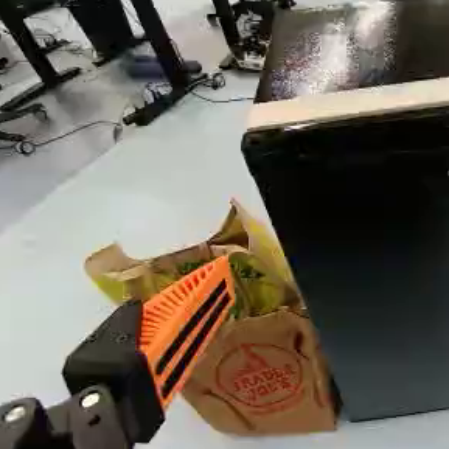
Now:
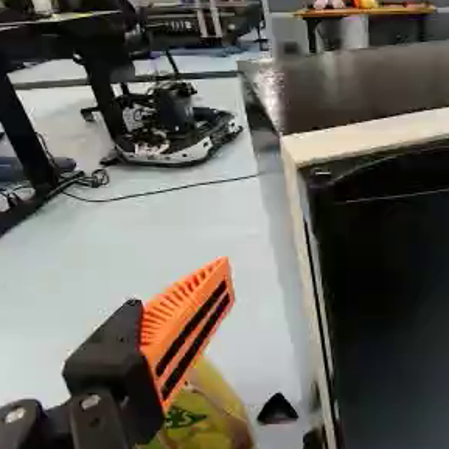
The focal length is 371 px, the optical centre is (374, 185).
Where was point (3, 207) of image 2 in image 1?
[150, 100]
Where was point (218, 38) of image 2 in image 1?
out of view
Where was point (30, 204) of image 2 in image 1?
[168, 99]
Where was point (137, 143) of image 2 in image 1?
[246, 51]
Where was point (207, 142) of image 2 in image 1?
hidden
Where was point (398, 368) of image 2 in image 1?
[333, 262]
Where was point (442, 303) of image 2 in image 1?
[357, 226]
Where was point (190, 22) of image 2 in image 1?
out of view
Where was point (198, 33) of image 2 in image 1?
out of view
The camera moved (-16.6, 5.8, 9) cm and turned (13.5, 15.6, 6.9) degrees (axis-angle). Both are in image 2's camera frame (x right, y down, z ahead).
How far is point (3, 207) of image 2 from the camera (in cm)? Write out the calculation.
In image 1: (150, 100)
Lens distortion: too large to triangulate
Depth by eye: about 156.1 cm
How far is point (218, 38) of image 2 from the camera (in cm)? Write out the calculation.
In image 1: out of view, so can't triangulate
Depth by eye: about 483.7 cm
